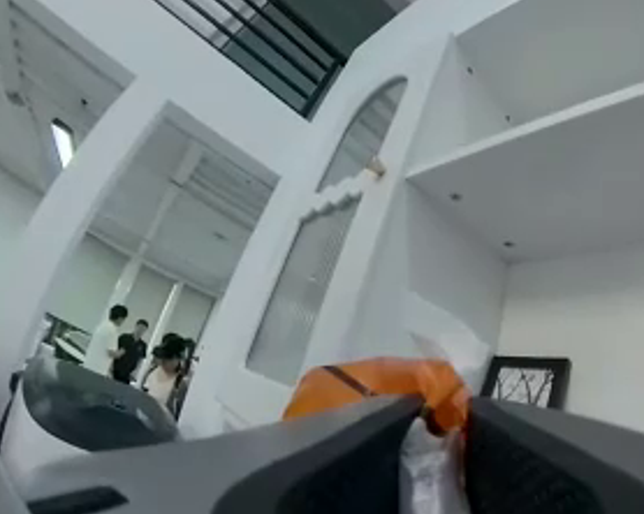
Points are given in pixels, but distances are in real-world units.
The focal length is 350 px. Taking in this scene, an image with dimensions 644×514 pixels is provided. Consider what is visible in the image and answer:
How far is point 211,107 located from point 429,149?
1.868 meters

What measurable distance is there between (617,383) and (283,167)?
80.73 inches

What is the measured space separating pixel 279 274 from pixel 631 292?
486mm

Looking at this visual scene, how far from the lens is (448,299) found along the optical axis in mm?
400

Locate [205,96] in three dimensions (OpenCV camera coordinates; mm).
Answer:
(-702, -875, 1944)

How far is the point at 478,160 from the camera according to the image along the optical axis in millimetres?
314

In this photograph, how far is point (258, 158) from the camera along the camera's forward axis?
2.071 m

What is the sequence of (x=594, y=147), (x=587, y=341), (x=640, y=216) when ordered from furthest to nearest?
(x=587, y=341)
(x=640, y=216)
(x=594, y=147)

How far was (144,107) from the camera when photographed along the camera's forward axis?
1806 mm

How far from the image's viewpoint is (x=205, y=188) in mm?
3090

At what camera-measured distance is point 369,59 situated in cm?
203.8

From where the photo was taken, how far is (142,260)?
19.621ft

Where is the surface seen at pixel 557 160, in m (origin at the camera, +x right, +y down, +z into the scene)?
(0.214, -0.089, 0.265)

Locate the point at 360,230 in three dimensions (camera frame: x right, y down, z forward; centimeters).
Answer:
(4.1, -2.9, 39.0)

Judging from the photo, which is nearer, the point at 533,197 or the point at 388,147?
the point at 533,197

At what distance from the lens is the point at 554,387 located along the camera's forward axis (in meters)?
0.334

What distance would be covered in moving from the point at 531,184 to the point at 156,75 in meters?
2.107

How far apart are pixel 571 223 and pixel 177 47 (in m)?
2.238

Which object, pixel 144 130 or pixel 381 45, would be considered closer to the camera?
pixel 144 130

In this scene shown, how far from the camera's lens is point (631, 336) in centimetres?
28.6

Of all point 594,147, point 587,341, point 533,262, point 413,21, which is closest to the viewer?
point 594,147

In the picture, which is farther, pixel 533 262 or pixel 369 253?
pixel 533 262

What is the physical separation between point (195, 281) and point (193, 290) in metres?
0.578
